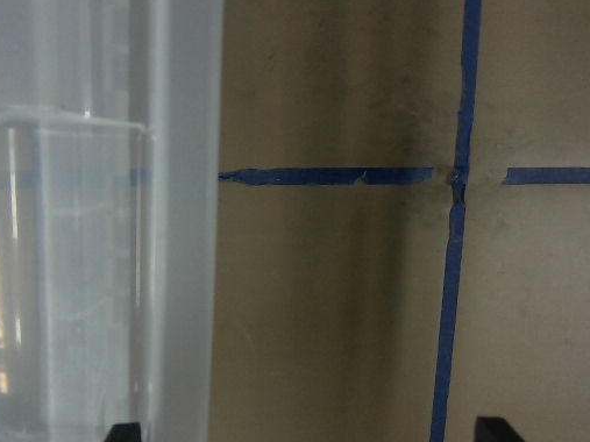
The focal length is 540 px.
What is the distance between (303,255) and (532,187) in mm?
147

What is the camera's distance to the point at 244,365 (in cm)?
33.2

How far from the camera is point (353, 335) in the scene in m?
0.339

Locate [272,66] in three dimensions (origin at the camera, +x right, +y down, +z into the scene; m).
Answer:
(-0.013, -0.086, 0.303)

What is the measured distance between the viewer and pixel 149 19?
28.8 cm

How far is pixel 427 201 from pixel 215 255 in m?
0.132

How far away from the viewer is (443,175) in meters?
0.328

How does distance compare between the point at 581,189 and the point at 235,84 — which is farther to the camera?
the point at 581,189

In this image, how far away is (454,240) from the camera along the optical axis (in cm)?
33.6

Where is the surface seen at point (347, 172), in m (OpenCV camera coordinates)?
(0.031, -0.028, 0.320)

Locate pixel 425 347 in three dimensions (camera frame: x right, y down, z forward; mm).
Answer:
(83, 81, 347)

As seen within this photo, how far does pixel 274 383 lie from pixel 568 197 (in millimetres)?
217

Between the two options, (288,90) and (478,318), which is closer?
(288,90)

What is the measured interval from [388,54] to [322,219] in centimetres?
10.1

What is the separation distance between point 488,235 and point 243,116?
167 millimetres

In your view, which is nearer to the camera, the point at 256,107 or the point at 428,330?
the point at 256,107

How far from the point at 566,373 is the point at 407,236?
14.9cm

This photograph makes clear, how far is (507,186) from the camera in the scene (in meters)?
0.335

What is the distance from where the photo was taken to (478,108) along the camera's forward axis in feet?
1.063

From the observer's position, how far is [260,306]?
32.7 cm

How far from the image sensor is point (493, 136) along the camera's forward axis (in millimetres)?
328
